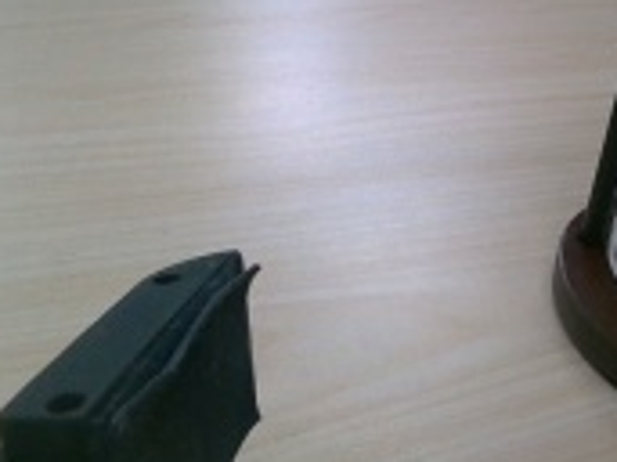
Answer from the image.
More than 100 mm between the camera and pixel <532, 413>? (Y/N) Y
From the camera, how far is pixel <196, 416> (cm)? 8.2 cm
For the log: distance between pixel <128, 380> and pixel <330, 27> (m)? 0.344 m
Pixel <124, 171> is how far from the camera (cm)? 27.1 cm
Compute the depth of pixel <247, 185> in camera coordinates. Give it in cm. 26.4 cm
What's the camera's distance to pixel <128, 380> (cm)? 7.1 cm
